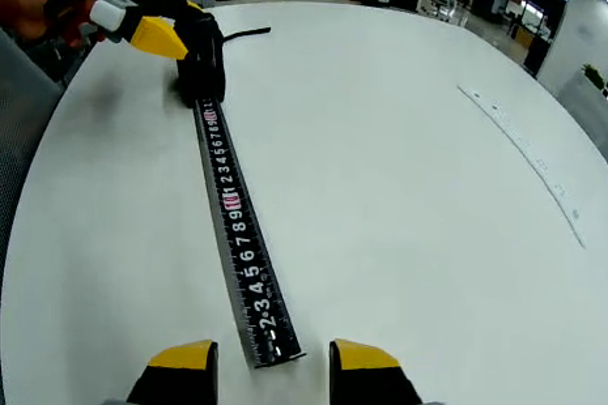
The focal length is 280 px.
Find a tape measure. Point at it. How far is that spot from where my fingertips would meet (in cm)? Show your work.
Where the fingertips would meet: at (283, 339), depth ≈ 12.5 cm
Tape measure: at (264, 324), depth ≈ 13.0 cm
Ahead = object depth − fingertip depth = 13.0 − 12.5 = 0.5 cm
Right of the fingertips ≈ -0.9 cm
Down from the fingertips ≈ -0.6 cm
Total distance = √(ahead² + right² + down²) = √(0.5² + (-0.9)² + (-0.6)²) = 1.2 cm
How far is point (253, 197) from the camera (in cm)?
19.1
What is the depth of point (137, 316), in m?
0.140
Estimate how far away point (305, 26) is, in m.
0.404
